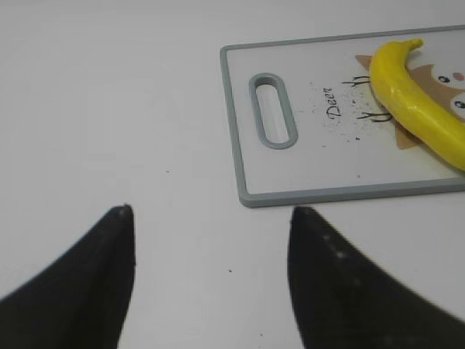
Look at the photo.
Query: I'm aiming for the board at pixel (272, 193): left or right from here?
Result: Right.
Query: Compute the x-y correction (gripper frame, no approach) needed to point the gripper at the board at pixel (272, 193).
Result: Right 5.9 cm, then down 12.6 cm.
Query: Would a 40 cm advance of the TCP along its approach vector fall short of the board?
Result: No.
